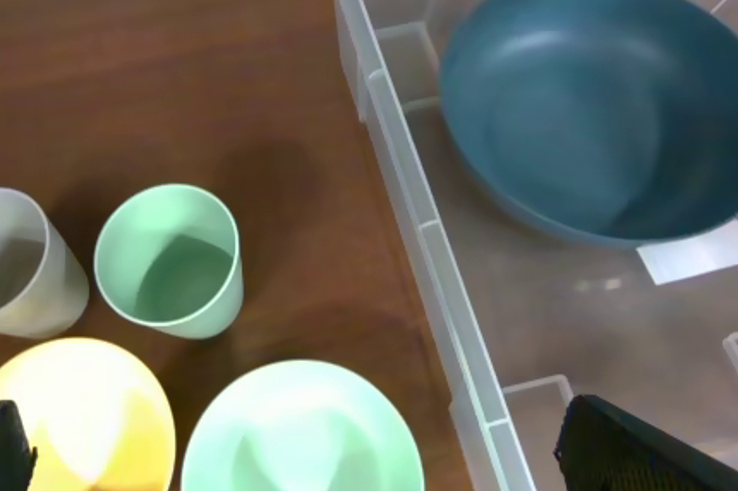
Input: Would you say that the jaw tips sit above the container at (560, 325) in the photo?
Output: no
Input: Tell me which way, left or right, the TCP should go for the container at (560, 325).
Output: right
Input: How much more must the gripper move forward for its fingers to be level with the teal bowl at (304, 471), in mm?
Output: approximately 155 millimetres
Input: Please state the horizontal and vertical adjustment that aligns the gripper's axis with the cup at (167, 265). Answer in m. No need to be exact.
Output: 0.09 metres to the left and 0.11 metres down
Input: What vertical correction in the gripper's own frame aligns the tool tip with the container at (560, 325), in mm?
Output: 132 millimetres down
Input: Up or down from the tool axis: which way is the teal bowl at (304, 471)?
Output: down
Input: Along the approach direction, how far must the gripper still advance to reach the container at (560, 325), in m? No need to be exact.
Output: approximately 0.21 metres
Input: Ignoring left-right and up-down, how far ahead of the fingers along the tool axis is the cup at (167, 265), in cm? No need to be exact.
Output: approximately 24 centimetres
